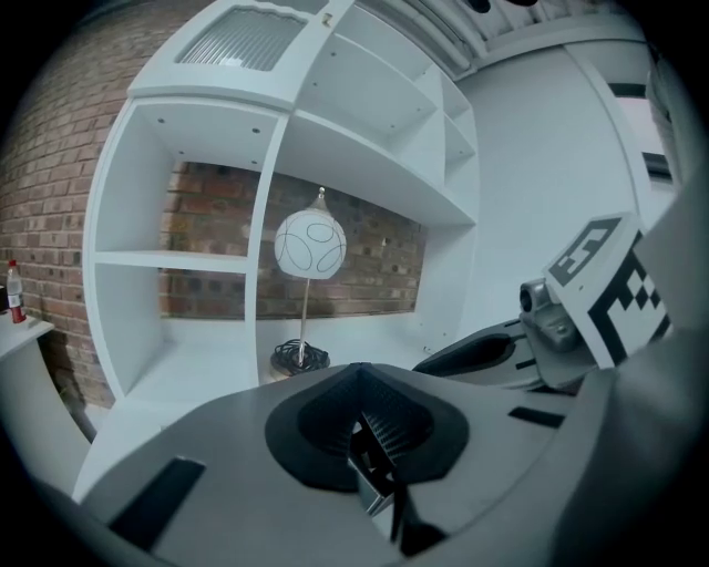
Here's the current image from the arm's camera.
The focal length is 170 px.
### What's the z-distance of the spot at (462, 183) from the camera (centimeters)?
around 58.1 cm

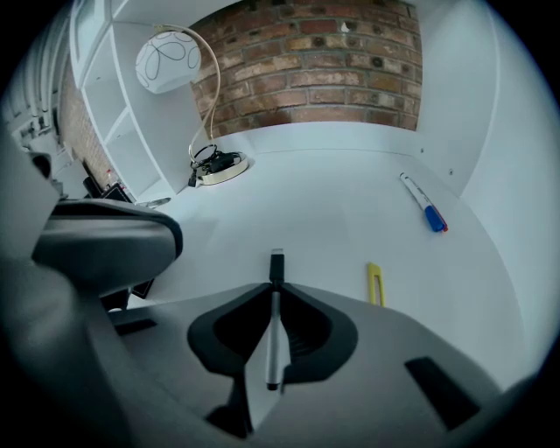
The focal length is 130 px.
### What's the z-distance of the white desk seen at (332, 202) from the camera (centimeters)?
around 18.4 cm

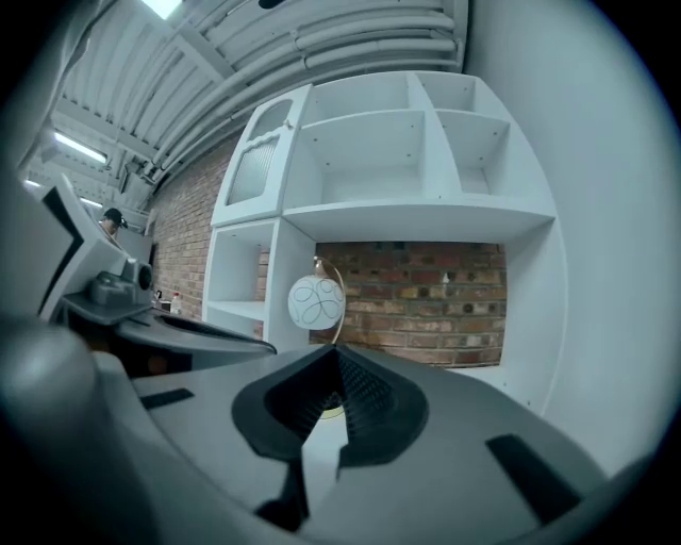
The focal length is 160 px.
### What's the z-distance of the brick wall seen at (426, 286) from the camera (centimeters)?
around 52.9 cm

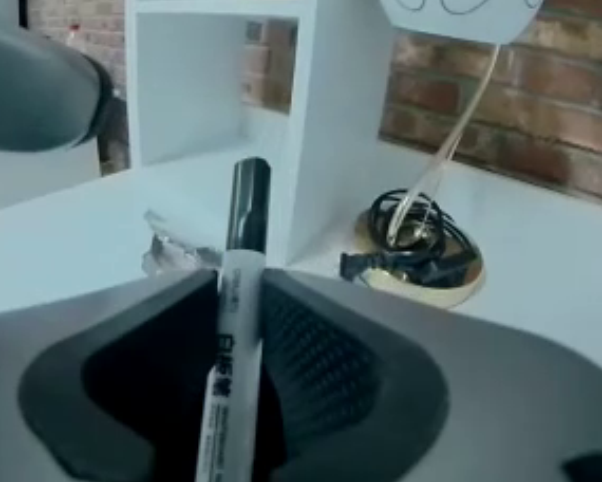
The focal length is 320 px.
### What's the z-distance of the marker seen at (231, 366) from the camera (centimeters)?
around 12.0 cm

